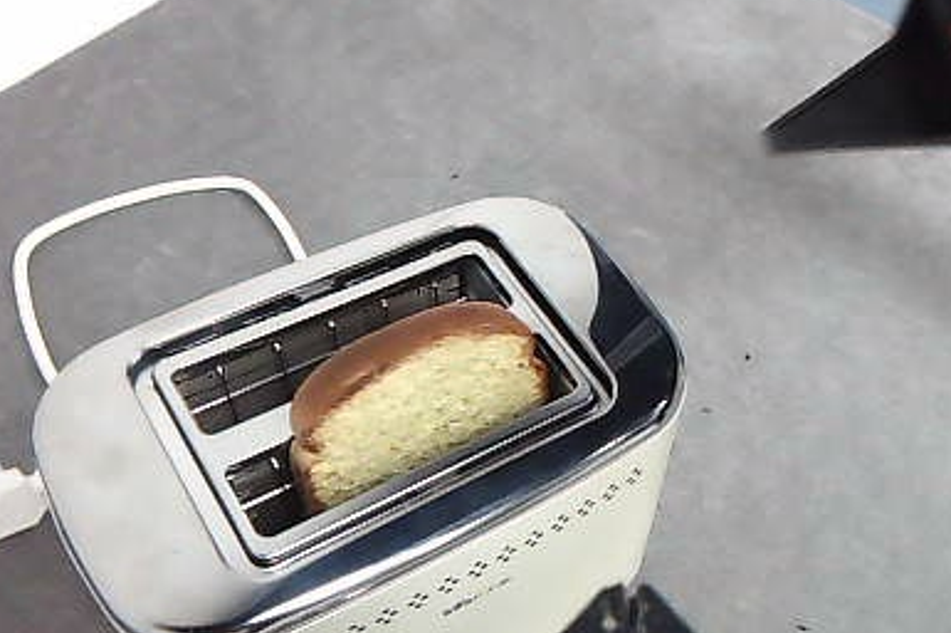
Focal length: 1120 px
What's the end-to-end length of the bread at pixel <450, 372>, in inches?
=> 4.0
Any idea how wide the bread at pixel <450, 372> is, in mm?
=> 54
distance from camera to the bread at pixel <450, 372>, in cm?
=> 42.6
